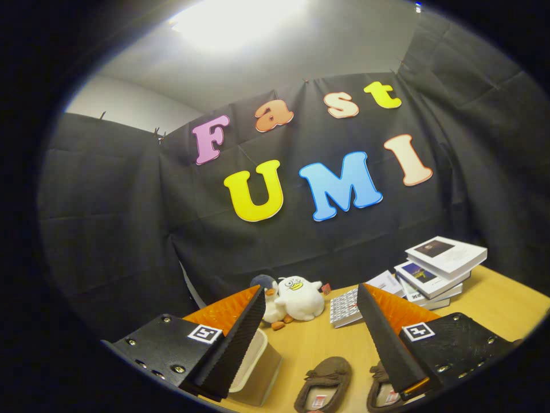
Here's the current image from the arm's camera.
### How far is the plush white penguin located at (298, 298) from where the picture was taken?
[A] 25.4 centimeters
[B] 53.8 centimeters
B

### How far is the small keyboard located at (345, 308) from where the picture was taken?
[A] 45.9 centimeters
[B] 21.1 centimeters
A

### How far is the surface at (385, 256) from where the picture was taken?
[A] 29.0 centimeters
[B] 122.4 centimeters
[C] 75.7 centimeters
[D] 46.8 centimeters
C

